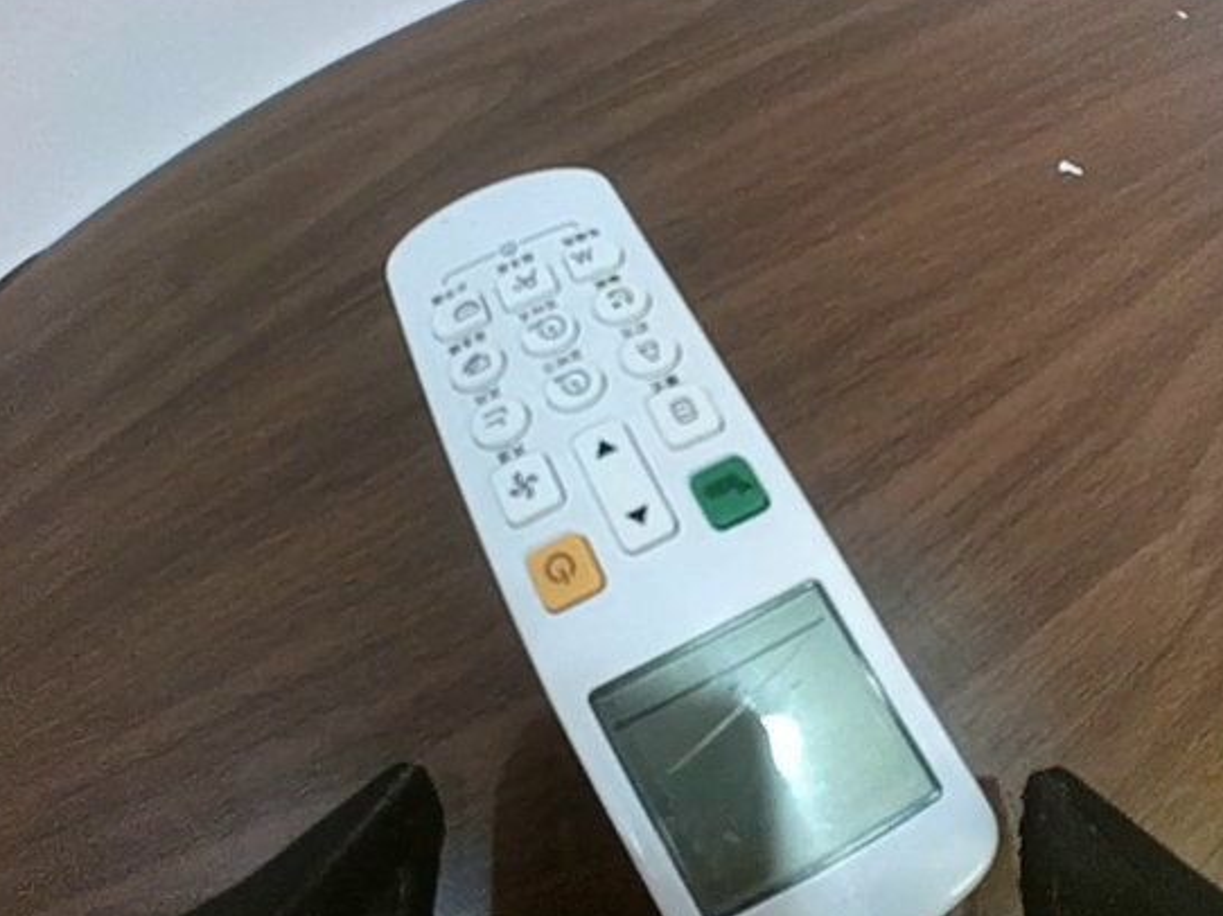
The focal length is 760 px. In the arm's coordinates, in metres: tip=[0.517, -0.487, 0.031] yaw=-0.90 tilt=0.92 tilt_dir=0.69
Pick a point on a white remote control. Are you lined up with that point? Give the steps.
White remote control: pixel (788, 795)
Where the gripper would land if lowered straight down: (729, 818)
Error right in the image ≈ 0.007 m
Error up in the image ≈ 0.003 m
Image right, in the arm's axes = (cos(yaw), sin(yaw)) = (cos(-0.90), sin(-0.90)) = (0.622, -0.783)
Image up, in the arm's axes = (-sin(yaw), cos(yaw)) = (0.783, 0.622)
Move = error right * image right + error up * image up = 0.007 * (0.622, -0.783) + 0.003 * (0.783, 0.622) = (0.007, -0.004) m
New position = tip + move = (0.517, -0.487) + (0.007, -0.004) = (0.524, -0.491) m
Distance to move = sqrt(0.007^2 + (-0.004)^2) = 0.008 m
Lined up (within 0.02 m)? 0.008 < 0.02, so yes
